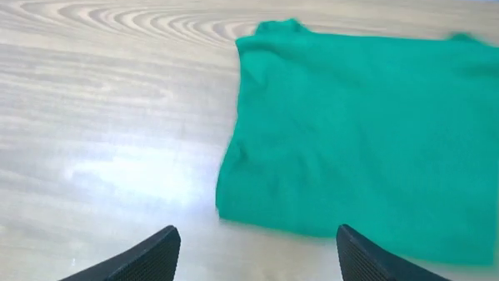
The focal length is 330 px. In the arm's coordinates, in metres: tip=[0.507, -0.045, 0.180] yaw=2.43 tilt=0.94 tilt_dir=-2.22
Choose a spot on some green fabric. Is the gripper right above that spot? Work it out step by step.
Green fabric: at (371, 133)
Where the gripper would land: (277, 221)
Gap right in the image ≈ 0.086 m
Gap up in the image ≈ 0.077 m
Image right, in the arm's axes = (cos(yaw), sin(yaw)) = (cos(2.43), sin(2.43)) = (-0.757, 0.653)
Image up, in the arm's axes = (-sin(yaw), cos(yaw)) = (-0.653, -0.757)
Move = gap right × image right + gap up × image up = 0.086 × (-0.757, 0.653) + 0.077 × (-0.653, -0.757) = (-0.115, -0.002) m
Target = tip + move = (0.507, -0.045) + (-0.115, -0.002) = (0.392, -0.047) m
Length of the move = √((-0.115)² + (-0.002)²) = 0.115 m
Lined up (within 0.02 m)? 0.115 ≥ 0.02, so no
